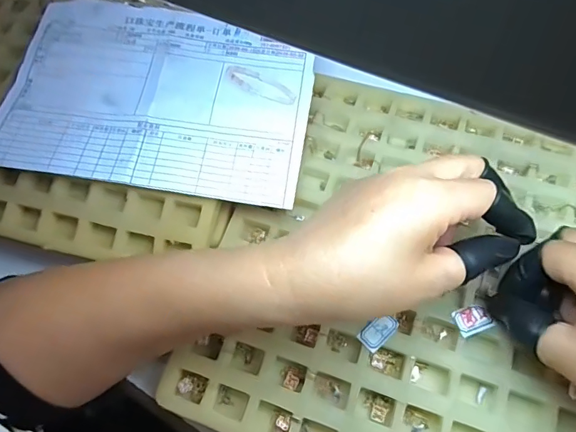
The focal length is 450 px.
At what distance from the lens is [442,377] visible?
0.261 m

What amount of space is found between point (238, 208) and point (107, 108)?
11.5 cm

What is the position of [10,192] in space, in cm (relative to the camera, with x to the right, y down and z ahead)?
(-18.5, -1.6, 29.9)

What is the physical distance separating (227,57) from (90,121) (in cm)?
10.7

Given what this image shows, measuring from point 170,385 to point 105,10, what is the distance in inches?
10.90

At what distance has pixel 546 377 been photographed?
0.250 m

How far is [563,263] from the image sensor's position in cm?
21.7

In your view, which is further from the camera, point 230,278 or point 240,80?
point 240,80

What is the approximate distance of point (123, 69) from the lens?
0.325m

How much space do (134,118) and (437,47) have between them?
473 millimetres

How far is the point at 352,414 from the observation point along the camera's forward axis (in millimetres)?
248

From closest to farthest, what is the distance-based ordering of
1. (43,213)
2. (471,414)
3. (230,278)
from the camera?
(230,278) → (471,414) → (43,213)

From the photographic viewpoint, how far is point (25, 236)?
0.283m

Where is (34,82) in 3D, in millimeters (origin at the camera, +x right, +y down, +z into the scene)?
(-182, -96, 321)

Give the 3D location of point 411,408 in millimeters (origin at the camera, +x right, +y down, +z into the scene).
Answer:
(71, 110, 257)

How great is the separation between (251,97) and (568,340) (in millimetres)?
236

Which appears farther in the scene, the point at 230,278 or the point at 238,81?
the point at 238,81

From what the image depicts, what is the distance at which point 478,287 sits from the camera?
274 millimetres

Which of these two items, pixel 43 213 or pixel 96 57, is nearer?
pixel 43 213

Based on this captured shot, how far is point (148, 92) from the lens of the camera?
0.315 meters

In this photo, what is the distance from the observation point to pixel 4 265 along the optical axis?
302 millimetres

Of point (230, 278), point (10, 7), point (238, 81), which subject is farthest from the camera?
point (10, 7)

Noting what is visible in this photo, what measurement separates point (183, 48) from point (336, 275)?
0.225 meters
